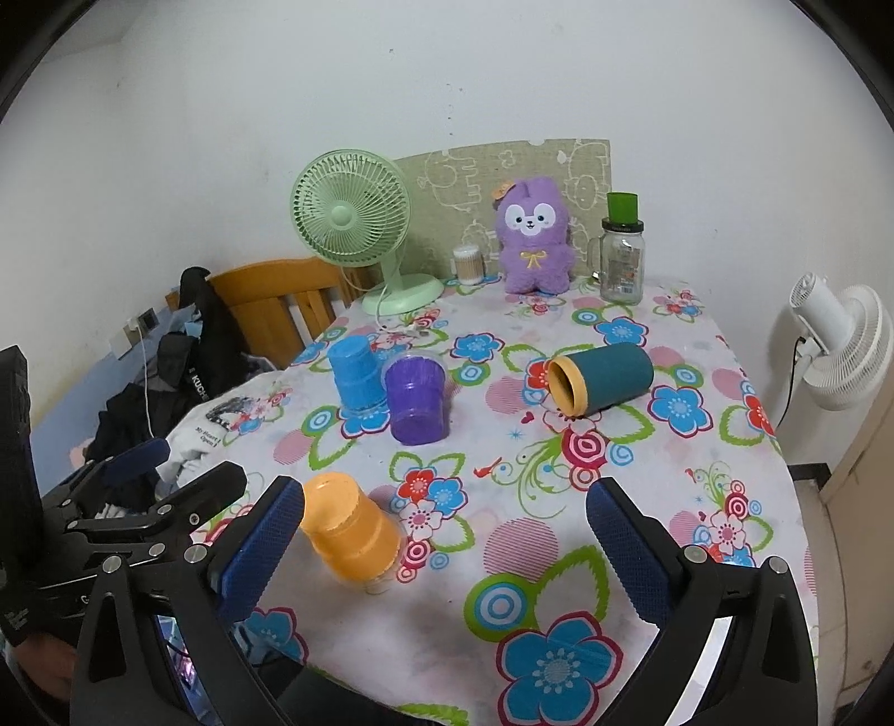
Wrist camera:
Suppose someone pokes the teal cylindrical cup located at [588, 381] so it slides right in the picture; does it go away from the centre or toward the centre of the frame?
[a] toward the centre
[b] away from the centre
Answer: b
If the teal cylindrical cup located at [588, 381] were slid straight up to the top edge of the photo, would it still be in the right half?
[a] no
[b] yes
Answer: b
